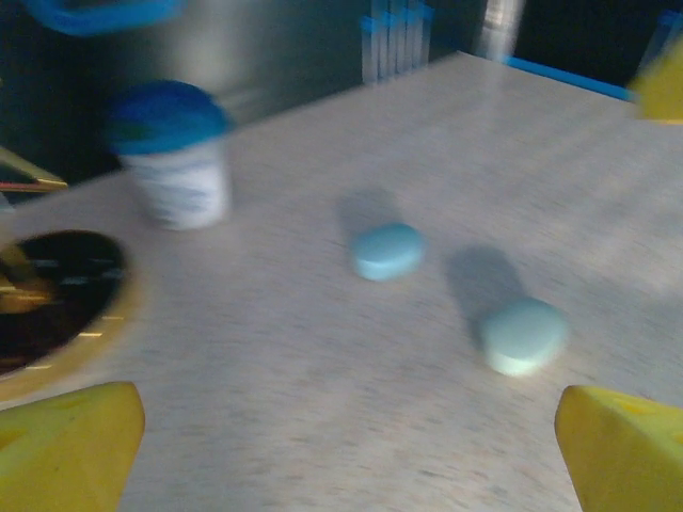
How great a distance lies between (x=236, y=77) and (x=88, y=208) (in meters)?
0.234

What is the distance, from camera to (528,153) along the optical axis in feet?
1.571

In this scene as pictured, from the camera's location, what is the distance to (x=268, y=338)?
0.980ft

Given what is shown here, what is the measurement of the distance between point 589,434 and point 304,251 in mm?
299

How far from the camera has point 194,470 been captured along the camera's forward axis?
23.3cm

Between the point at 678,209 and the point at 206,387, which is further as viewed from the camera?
the point at 678,209

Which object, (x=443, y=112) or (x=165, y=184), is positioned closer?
(x=165, y=184)

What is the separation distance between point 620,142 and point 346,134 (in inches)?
12.96

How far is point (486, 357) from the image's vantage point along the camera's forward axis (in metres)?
0.281

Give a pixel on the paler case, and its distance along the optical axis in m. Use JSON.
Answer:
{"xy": [522, 334], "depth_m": 0.266}

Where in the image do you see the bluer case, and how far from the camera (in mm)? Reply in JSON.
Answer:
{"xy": [386, 251], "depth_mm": 326}

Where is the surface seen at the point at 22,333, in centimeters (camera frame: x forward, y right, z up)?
(28.2, -21.8, -5.3)

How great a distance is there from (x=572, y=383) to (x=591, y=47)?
60.7 cm

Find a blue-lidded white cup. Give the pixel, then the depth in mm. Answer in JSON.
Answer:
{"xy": [171, 160], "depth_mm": 329}

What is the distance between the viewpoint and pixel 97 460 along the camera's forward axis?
0.256 feet

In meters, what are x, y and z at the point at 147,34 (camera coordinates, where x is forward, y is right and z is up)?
(0.430, -0.203, 0.231)

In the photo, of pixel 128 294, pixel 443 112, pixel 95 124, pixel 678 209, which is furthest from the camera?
pixel 443 112

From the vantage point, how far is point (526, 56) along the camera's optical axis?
732 millimetres

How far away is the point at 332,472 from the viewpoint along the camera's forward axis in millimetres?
231

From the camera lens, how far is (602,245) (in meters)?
0.359
